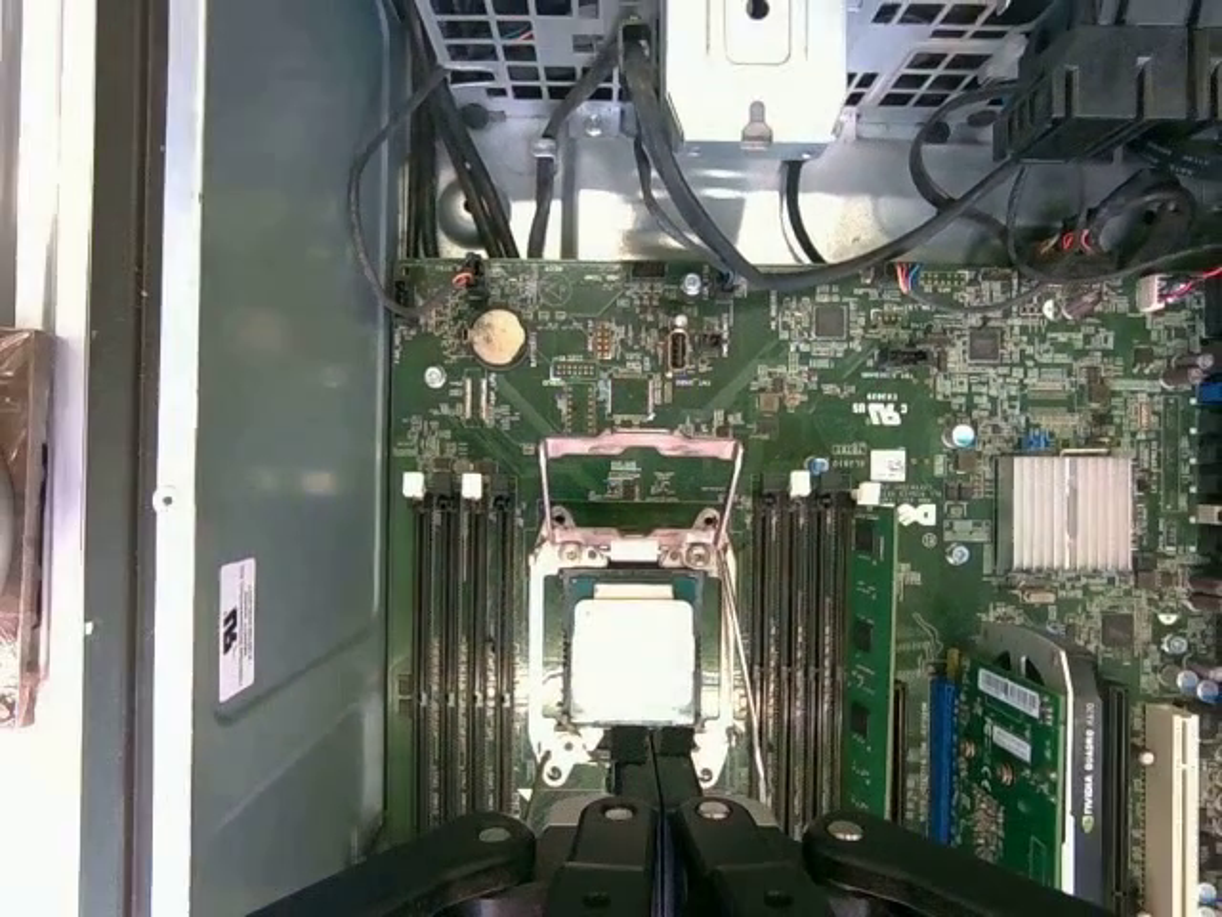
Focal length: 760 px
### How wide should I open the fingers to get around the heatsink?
About 47 mm.

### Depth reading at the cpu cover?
About 284 mm.

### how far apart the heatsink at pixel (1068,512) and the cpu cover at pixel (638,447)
About 157 mm.

